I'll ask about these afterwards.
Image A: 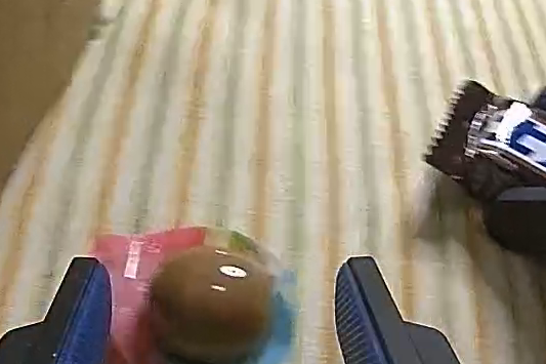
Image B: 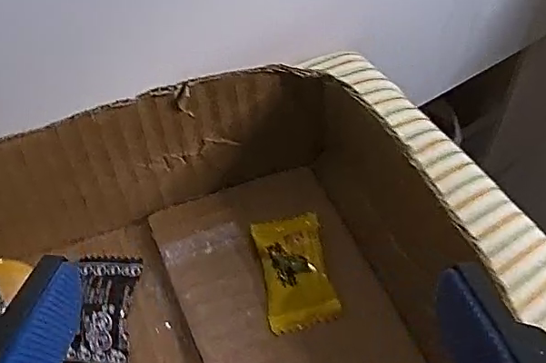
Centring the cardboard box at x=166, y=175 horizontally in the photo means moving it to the right.
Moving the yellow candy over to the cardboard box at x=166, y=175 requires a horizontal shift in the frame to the left.
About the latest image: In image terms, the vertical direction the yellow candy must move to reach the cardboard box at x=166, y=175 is up.
